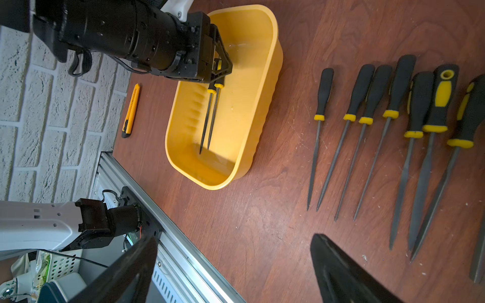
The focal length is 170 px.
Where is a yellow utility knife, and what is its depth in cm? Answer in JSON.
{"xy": [131, 110], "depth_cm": 50.4}
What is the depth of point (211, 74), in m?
0.23
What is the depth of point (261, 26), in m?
0.25
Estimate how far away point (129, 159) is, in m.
0.51
